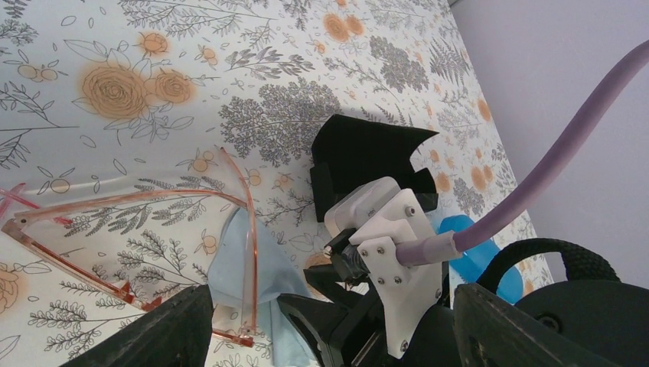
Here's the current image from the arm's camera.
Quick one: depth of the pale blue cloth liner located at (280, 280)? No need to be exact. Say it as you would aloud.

two hundred seventy-three millimetres

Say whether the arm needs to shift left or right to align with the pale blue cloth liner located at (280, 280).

left

